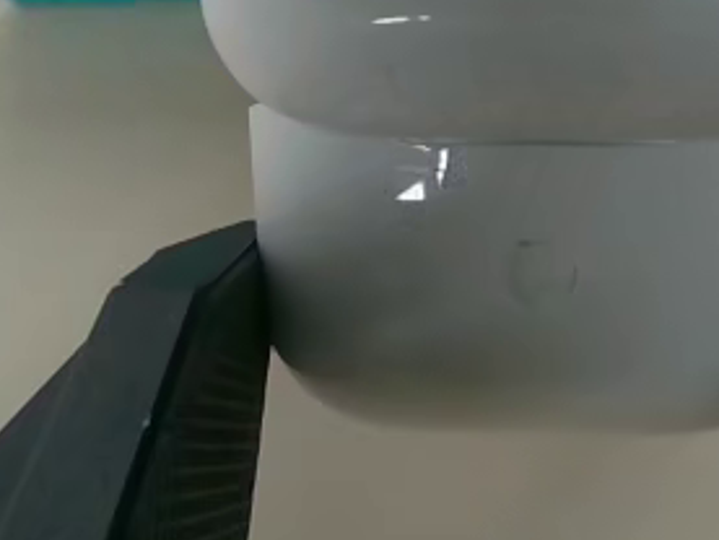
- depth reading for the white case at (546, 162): 7.9 cm
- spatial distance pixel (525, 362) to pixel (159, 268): 3.1 cm
